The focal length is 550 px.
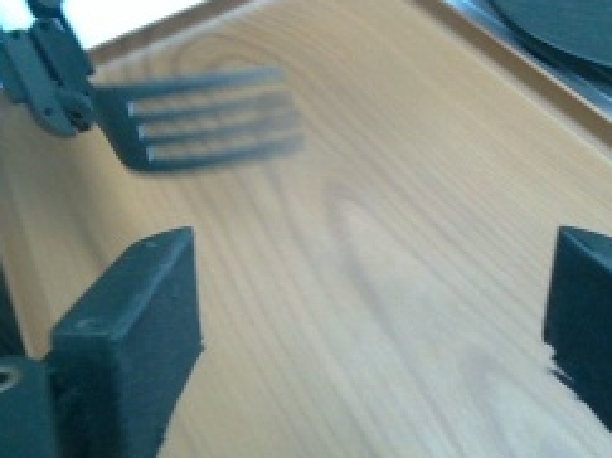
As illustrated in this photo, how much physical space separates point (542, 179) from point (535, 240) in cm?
3.3

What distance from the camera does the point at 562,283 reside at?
9.8 cm

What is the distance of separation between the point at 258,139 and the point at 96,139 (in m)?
0.088

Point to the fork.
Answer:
(192, 122)

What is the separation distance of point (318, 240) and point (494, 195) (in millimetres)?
81

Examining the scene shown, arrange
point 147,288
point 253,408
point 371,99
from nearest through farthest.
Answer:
point 147,288 < point 253,408 < point 371,99

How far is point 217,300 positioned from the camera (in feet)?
0.748

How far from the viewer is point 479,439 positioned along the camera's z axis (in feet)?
0.600

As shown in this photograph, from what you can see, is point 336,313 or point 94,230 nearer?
point 336,313

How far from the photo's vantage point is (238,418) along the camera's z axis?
0.198m

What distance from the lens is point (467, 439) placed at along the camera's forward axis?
18.3 centimetres

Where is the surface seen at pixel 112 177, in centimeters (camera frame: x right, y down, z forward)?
(-9.7, -2.6, 27.7)

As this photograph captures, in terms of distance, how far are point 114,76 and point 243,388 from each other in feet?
0.687

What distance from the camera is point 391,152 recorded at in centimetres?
26.3

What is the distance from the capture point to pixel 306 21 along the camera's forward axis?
13.06 inches

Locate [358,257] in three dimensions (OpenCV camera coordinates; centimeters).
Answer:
(2.3, 1.2, 23.1)

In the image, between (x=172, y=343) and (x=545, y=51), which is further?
(x=545, y=51)

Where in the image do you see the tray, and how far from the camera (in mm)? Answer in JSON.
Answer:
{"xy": [396, 310], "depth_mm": 214}

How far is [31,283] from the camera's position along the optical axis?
244mm
